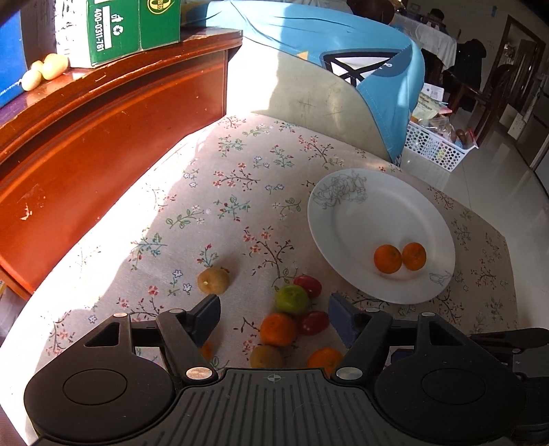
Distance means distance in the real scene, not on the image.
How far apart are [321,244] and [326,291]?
0.048m

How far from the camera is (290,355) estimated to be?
20.2cm

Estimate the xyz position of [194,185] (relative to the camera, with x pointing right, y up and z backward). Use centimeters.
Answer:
(-10.4, 6.6, -31.1)

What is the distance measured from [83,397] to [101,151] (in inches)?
11.02

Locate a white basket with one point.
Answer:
[436, 147]

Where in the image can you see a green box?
(130, 27)

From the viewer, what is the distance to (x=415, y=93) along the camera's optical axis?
0.297m

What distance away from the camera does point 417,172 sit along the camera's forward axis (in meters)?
1.032

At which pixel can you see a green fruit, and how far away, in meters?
[292,298], 0.208 meters

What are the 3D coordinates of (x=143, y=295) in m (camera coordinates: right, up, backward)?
(-0.125, -0.055, -0.216)

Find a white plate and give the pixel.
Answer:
(377, 213)

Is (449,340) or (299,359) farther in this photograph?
(299,359)

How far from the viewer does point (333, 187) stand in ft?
1.039

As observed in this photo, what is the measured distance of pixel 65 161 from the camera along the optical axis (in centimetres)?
19.0

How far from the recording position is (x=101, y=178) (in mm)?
249

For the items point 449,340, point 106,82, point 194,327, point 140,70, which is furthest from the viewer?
point 140,70

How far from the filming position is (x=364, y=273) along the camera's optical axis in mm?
249

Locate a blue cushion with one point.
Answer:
(377, 51)

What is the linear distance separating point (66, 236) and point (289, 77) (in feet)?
1.289

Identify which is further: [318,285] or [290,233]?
[290,233]

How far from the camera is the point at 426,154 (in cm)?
108.6

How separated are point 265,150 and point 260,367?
296 millimetres

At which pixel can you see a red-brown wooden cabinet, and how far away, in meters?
(102,137), 0.223 meters
